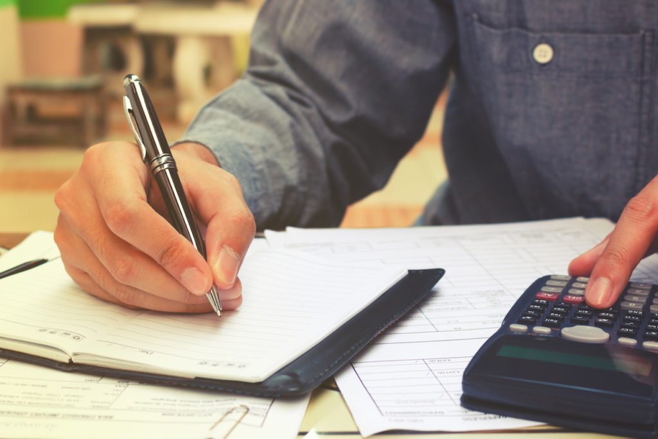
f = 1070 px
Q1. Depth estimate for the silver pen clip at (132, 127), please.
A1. Around 22.1 inches

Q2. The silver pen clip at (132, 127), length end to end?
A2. Around 1.4 inches

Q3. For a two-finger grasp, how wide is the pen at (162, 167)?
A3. Around 0.5 inches

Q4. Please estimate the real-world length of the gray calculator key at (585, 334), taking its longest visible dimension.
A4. Around 0.9 inches

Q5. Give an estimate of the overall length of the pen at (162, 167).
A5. Around 5.1 inches

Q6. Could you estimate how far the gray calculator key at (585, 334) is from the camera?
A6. Around 19.0 inches

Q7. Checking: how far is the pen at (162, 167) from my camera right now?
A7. Around 21.0 inches

